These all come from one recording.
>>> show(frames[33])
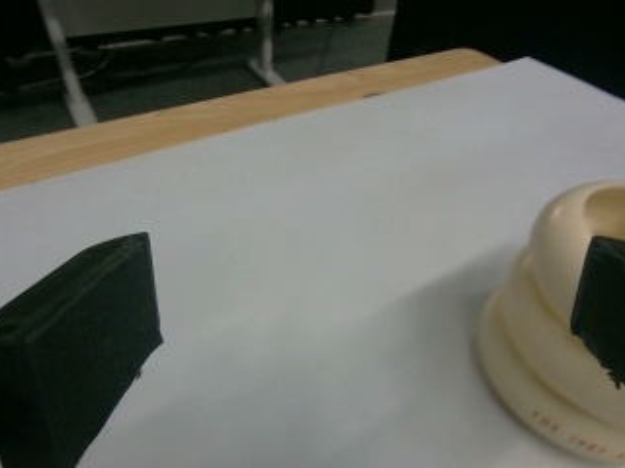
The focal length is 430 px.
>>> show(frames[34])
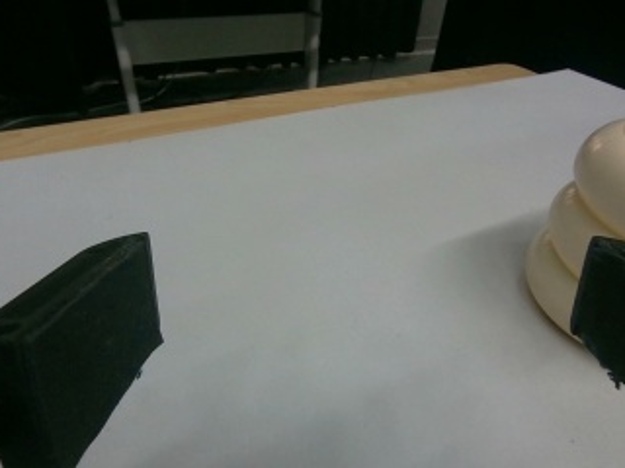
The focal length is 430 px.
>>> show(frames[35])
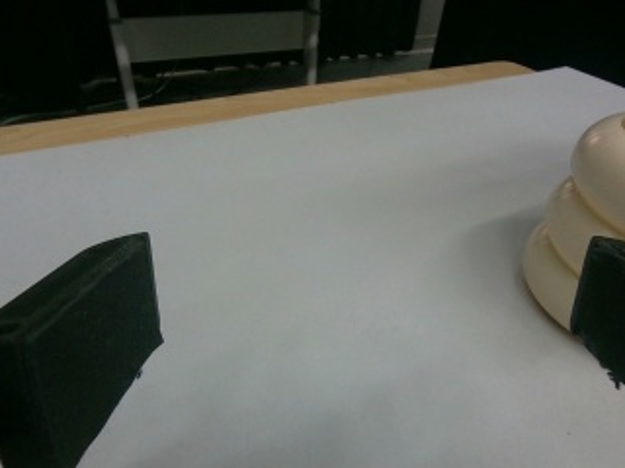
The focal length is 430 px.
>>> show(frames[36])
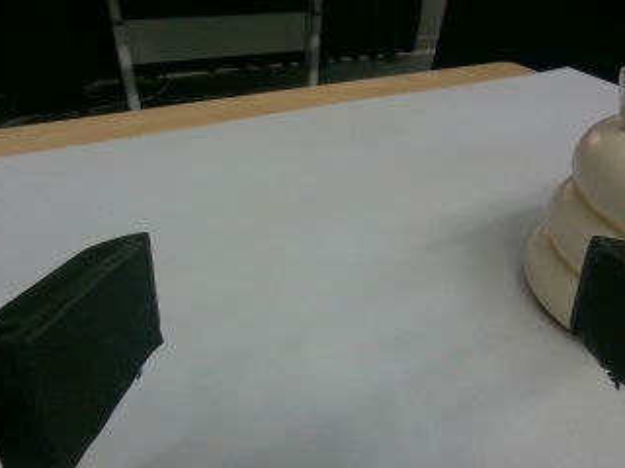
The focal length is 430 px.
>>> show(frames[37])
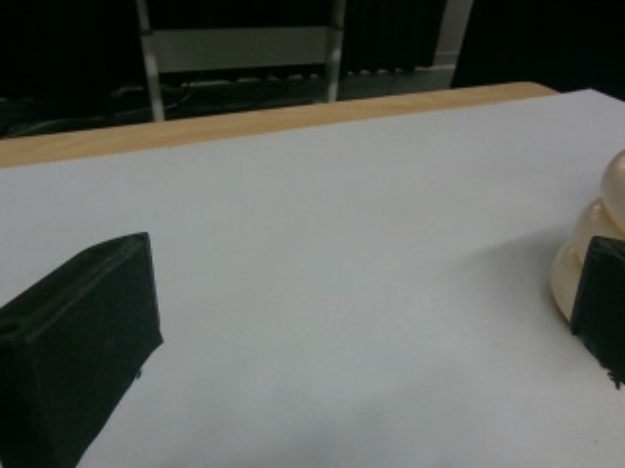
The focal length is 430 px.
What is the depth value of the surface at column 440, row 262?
Approximately 28.0 cm.
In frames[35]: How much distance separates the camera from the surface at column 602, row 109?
Approximately 48.0 cm.
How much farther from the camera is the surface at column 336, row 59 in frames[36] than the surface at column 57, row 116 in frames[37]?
68.1 cm.
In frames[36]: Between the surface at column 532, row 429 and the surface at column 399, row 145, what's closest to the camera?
The surface at column 532, row 429.
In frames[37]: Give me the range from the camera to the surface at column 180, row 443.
Approximately 17.7 cm.
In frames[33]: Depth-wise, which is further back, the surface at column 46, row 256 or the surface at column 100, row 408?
The surface at column 46, row 256.
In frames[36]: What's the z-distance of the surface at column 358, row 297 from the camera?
Approximately 23.4 cm.
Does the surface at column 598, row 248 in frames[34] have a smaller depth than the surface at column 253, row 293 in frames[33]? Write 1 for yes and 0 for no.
1
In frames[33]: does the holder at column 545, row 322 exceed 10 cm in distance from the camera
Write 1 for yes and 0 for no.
1
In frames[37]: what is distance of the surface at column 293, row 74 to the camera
Approximately 216.7 cm.
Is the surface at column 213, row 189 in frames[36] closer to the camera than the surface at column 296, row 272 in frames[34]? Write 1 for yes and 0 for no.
0
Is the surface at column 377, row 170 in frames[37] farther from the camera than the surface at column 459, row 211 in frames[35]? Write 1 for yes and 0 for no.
1
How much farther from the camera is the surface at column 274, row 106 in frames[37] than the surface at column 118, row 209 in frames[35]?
171.0 cm.
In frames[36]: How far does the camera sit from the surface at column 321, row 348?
Approximately 20.7 cm.
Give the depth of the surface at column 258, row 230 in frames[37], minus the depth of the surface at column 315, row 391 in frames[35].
10.3 cm.
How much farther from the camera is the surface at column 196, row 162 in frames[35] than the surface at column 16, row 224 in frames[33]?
5.5 cm.
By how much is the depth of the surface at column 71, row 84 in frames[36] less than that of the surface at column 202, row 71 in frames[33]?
34.1 cm.
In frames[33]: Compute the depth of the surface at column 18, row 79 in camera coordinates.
Approximately 164.8 cm.
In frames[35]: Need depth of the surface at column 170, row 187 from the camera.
Approximately 30.2 cm.
